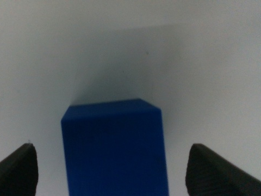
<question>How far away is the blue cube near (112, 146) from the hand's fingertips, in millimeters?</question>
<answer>roughly 13 millimetres</answer>
